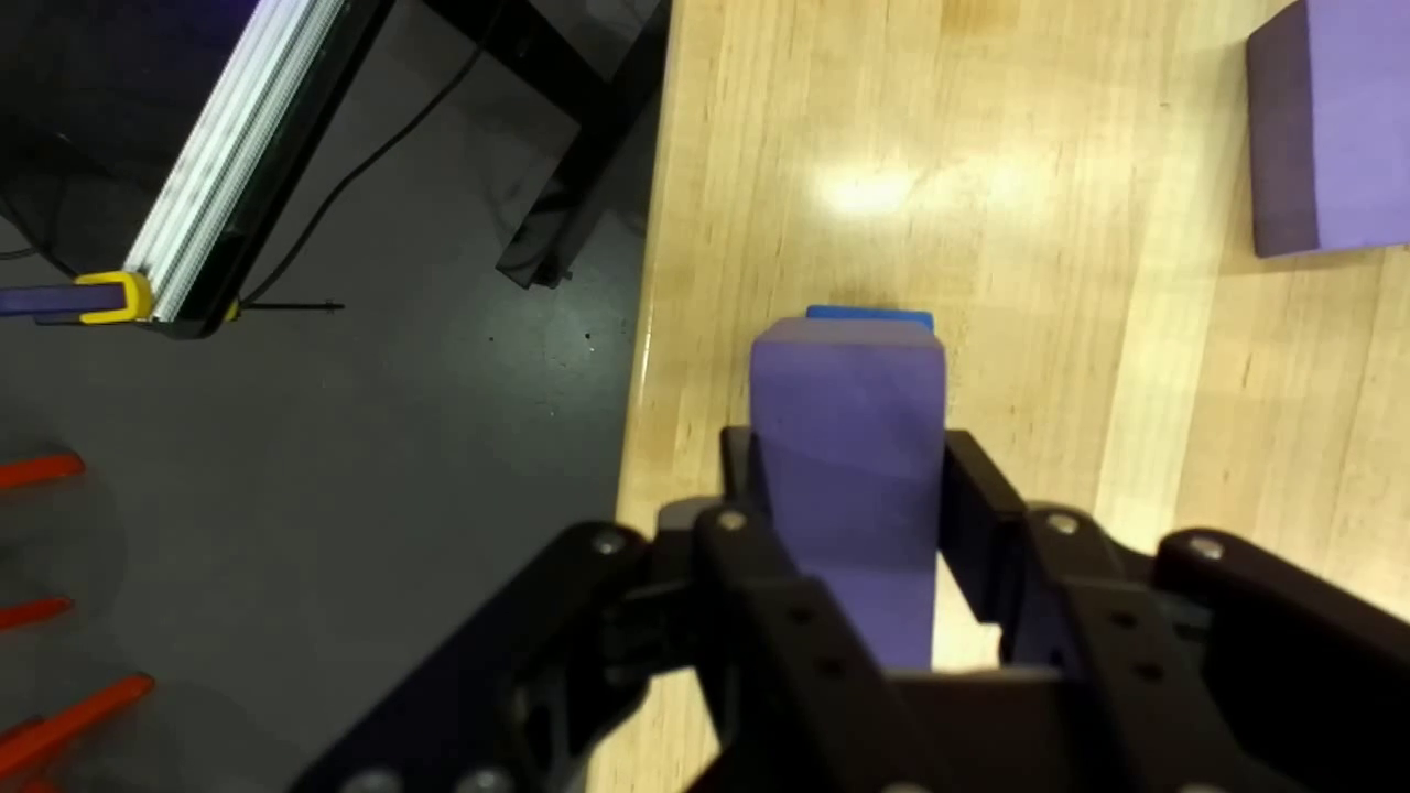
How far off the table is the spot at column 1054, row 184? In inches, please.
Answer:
0.0 inches
